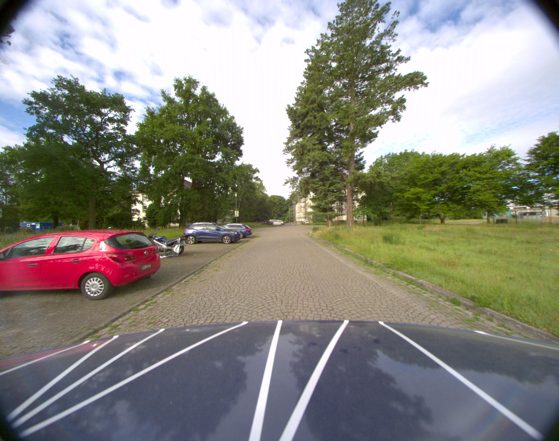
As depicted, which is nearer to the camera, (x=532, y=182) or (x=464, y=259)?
(x=464, y=259)

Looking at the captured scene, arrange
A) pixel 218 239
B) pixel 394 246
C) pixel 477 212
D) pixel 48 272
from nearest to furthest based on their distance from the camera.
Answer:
pixel 48 272 → pixel 394 246 → pixel 218 239 → pixel 477 212

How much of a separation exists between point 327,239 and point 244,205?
5619cm

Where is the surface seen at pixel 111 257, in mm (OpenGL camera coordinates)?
(-3690, -765, -4291)

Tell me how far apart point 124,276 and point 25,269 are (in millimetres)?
1857

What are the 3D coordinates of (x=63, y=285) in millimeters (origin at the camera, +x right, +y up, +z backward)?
(-4509, -1309, -4086)

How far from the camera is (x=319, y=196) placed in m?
26.0

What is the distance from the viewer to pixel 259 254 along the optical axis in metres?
9.64

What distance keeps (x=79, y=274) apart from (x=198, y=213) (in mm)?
50857

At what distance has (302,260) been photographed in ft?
26.8

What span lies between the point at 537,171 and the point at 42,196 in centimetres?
4768

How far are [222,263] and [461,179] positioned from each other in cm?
3515

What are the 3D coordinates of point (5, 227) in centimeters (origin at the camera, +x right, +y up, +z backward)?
(-4362, -73, -3116)

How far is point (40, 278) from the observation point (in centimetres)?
407

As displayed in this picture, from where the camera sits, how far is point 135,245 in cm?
537

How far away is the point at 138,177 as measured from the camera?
888 inches

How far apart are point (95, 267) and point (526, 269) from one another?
36.4 ft

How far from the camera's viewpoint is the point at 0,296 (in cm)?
408

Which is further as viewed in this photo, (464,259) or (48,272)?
(464,259)

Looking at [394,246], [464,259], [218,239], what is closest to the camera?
[464,259]

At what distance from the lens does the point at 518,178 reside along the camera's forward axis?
783 inches

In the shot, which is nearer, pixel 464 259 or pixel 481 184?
pixel 464 259

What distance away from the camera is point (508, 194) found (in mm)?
23337
